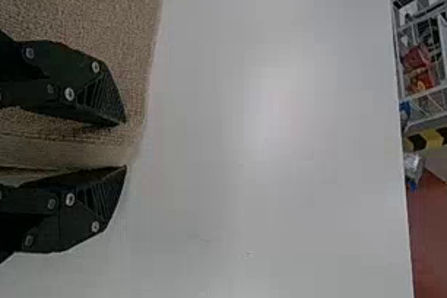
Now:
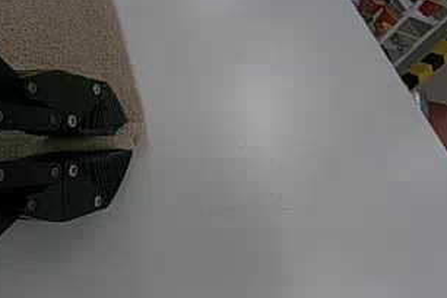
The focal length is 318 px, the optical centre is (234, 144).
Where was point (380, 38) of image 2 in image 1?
[409, 95]
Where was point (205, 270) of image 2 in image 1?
[158, 290]
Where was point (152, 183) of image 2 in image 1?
[145, 195]
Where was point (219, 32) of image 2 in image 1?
[263, 64]
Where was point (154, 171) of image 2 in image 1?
[151, 184]
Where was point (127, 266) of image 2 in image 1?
[96, 265]
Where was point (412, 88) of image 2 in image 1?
[416, 150]
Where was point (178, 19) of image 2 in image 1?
[232, 38]
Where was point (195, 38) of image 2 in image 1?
[238, 63]
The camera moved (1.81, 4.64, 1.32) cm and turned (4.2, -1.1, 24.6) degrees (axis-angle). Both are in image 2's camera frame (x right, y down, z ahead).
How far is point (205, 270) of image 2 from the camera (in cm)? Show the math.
Same point in image 1: (158, 290)
Lens distortion: small
Without the rotation = (158, 290) rotated by (-4.2, 1.1, -24.6) degrees = (236, 336)
Shift in y = 336 - 270 = 66 px
Pixels from centre = 336 - 144 = 192 px
Depth = (focal length × move down - pixels from centre × move ahead) / shift = (318 × 4.64 - 192 × 1.32) / 66 = (1475.52 - 253.44) / 66 = 1222.08 / 66 = 18.5 cm
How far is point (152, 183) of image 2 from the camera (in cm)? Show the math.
Same point in image 1: (145, 195)
Lens distortion: small
Without the rotation = (145, 195) rotated by (-4.2, 1.1, -24.6) degrees = (184, 250)
Shift in y = 250 - 183 = 67 px
Pixels from centre = 250 - 144 = 106 px
Depth = (focal length × move down - pixels from centre × move ahead) / shift = (318 × 4.64 - 106 × 1.32) / 67 = (1475.52 - 139.92) / 67 = 1335.6 / 67 = 19.9 cm
